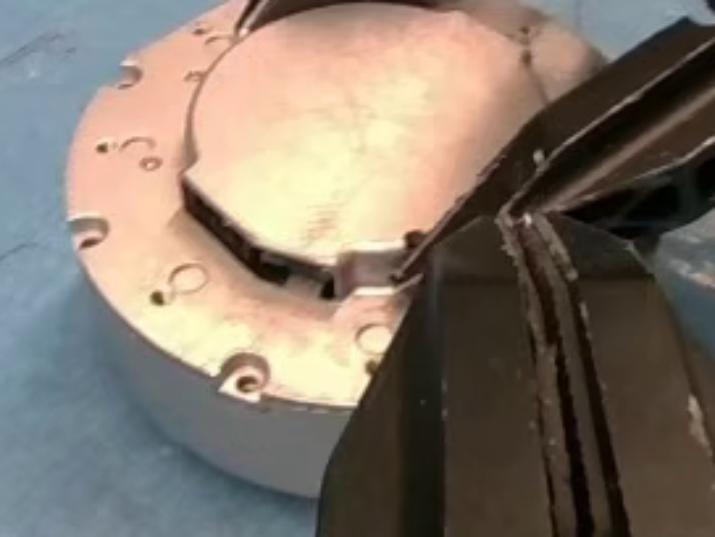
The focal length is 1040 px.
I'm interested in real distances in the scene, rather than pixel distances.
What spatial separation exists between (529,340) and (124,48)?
0.602 feet

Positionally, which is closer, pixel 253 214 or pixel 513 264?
pixel 513 264

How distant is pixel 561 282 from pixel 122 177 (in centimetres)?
9.5

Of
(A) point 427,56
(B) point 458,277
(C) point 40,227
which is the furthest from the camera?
(C) point 40,227

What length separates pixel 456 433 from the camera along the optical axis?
0.068 metres

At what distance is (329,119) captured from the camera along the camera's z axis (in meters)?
0.155

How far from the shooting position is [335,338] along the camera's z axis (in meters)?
0.138

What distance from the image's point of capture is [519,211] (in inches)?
4.98

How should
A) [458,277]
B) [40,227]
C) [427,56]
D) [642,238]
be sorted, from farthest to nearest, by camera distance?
1. [40,227]
2. [427,56]
3. [642,238]
4. [458,277]

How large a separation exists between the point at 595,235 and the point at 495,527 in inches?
1.31

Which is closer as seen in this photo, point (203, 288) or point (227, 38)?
point (203, 288)

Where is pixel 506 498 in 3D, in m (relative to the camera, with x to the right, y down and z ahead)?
(0.009, 0.014, 0.064)

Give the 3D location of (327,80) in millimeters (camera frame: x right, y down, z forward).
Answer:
(-5, -29, 160)

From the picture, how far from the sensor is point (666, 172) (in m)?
0.122

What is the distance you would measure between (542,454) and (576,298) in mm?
16

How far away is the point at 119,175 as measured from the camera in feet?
0.524

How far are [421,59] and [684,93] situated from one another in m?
0.049

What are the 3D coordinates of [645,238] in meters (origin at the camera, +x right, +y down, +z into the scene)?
(0.039, -0.004, 0.138)

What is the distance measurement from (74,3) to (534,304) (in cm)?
20.1

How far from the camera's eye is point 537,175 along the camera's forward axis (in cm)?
12.5

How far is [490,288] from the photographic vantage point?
8.0 centimetres

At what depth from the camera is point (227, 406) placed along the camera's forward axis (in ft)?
0.459
